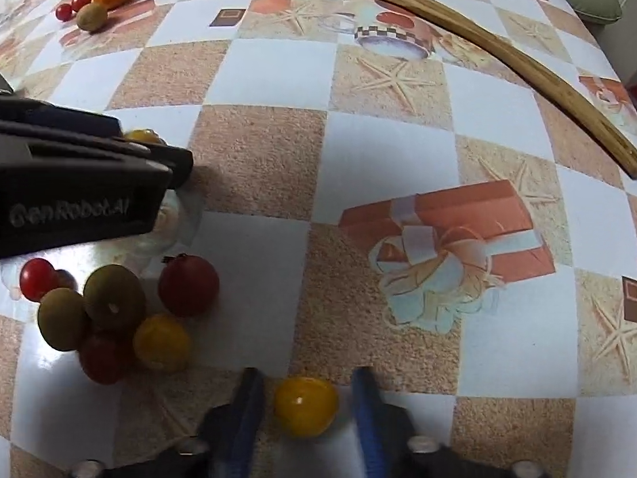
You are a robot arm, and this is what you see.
The glossy yellow tomato @ (306,405) measures 0.8 inches across.
A string stretched from the red tomato @ (37,274) to the tan round fruit @ (63,322) would measure 1.4 inches.
Measured from the camera, the bright yellow fruit @ (162,345) is 4.5 inches away.
The depth of the glossy yellow tomato @ (306,405) is 4.3 inches.
